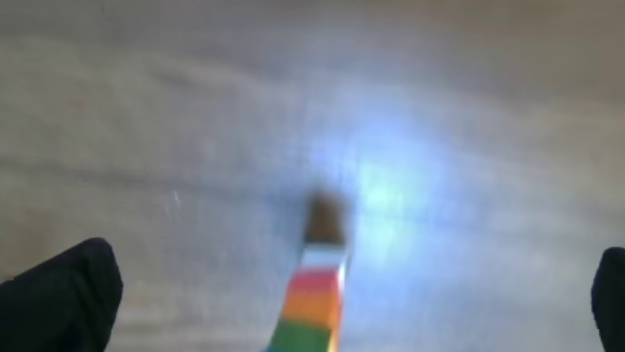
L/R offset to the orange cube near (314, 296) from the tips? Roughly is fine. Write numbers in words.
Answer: Two centimetres left
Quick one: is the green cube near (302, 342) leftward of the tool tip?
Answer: Yes
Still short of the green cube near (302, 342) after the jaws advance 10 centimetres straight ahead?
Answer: No
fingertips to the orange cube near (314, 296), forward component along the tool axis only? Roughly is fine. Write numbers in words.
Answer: Eleven centimetres
